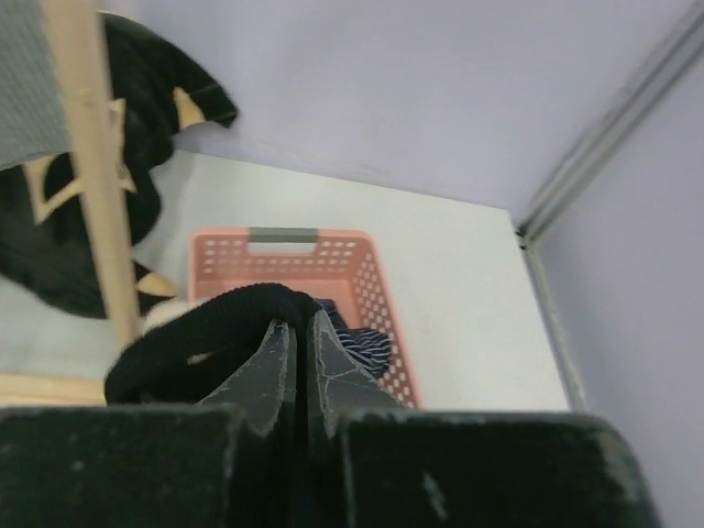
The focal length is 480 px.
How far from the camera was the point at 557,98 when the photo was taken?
65.9cm

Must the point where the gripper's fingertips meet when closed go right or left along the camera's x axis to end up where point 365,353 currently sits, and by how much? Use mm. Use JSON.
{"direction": "right", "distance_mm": 28}

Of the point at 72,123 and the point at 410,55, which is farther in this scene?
the point at 410,55

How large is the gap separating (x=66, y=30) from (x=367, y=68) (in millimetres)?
507

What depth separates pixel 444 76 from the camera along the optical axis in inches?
24.86

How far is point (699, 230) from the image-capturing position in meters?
0.548

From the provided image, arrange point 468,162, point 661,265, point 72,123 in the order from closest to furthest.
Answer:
point 72,123 → point 661,265 → point 468,162

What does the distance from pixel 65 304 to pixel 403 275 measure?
410 millimetres

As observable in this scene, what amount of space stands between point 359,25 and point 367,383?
0.580 m

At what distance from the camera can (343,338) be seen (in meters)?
0.473

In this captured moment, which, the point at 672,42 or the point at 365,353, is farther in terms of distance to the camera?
the point at 672,42

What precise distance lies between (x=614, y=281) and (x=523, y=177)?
20.5 cm

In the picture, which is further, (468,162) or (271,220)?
(468,162)

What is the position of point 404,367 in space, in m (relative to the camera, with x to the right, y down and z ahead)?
(0.050, 0.102, 0.472)

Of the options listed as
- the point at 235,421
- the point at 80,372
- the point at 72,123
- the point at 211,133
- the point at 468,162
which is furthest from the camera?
the point at 468,162

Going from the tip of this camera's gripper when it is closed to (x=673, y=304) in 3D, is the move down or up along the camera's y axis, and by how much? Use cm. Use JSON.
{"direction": "down", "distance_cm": 2.8}

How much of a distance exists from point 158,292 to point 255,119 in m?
0.309

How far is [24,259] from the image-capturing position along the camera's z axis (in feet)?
1.504

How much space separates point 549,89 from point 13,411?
2.361 feet

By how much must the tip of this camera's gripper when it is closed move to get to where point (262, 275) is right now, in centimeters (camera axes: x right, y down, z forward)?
(-9.3, -0.3, 41.7)

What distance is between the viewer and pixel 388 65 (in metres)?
0.617

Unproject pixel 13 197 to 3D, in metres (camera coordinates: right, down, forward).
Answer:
(-0.307, -0.061, 0.402)

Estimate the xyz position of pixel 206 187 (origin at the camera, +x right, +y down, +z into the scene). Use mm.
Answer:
(-204, -107, 647)

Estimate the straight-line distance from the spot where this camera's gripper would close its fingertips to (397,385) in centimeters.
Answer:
35.1

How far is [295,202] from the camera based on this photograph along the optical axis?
2.223 ft

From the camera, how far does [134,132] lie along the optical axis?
499 mm

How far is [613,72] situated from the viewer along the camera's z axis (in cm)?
63.4
